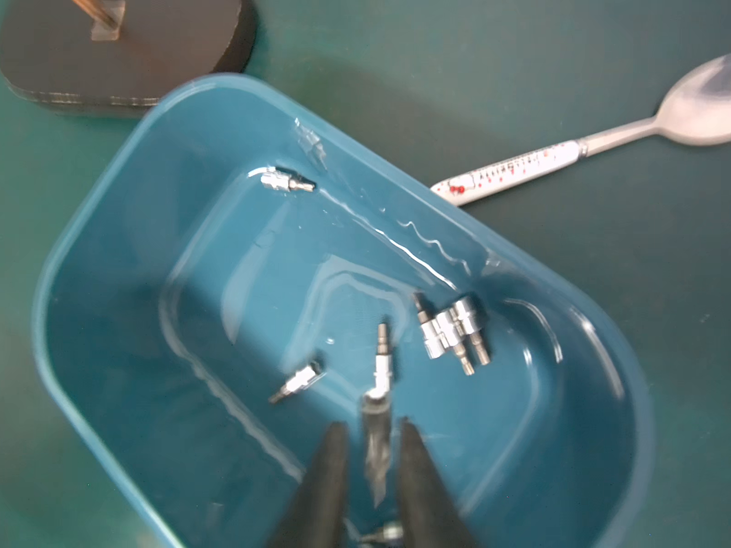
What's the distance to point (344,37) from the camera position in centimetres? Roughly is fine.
22 cm.

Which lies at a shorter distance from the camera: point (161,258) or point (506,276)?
Point (506,276).

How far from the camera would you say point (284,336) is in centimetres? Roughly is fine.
19 cm.

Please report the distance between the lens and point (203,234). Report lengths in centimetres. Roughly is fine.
20 cm.

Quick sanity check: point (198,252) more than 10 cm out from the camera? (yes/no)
Yes.

